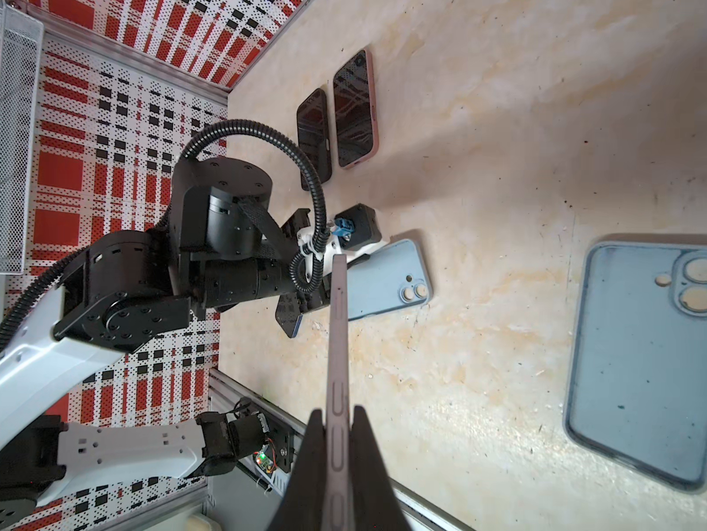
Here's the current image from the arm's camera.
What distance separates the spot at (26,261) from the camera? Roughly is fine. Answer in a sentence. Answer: The distance from the camera to the spot at (26,261) is 21 in.
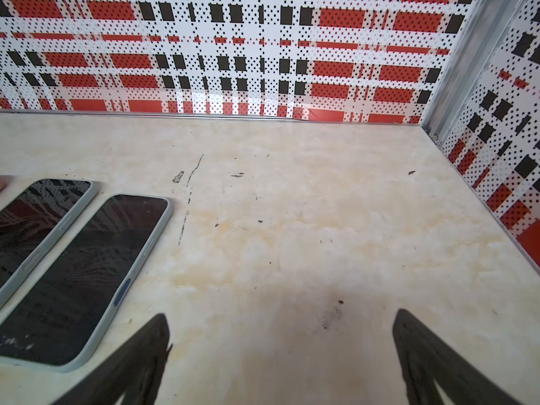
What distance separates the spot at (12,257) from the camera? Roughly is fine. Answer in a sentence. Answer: The distance from the camera to the spot at (12,257) is 8 in.
